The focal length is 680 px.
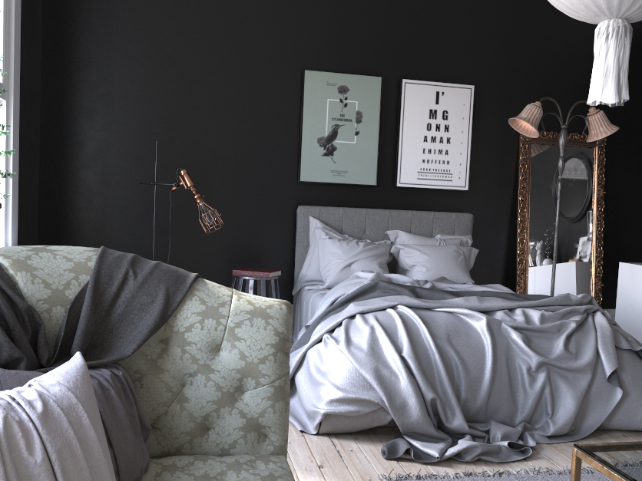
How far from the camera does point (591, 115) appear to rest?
6.40m

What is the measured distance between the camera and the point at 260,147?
651cm

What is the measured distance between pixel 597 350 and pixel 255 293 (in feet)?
11.0

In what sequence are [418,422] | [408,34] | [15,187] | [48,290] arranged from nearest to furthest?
[48,290]
[418,422]
[15,187]
[408,34]

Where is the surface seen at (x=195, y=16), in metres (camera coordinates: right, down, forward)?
(-1.15, -2.06, 6.31)

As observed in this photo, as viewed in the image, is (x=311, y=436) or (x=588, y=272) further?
(x=588, y=272)

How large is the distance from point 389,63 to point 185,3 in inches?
78.7

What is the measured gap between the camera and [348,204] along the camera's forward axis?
670 centimetres

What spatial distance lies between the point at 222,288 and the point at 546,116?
17.8 ft

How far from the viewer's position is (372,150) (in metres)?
6.67

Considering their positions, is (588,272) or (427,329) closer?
(427,329)

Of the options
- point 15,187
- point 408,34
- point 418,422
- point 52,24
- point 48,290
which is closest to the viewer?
point 48,290

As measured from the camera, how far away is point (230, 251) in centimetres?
651

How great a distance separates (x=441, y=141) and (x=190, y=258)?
2715 millimetres

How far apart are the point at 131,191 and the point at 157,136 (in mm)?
558

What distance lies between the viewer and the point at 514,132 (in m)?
7.00

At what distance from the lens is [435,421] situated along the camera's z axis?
3.83 m

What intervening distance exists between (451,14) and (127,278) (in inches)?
211

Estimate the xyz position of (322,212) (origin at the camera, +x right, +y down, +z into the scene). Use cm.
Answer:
(2, -26, 650)

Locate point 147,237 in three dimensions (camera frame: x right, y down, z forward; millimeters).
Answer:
(-1610, -28, 6354)

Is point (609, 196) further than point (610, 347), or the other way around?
point (609, 196)

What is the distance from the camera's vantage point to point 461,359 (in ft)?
13.2

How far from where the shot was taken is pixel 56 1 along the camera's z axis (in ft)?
20.0
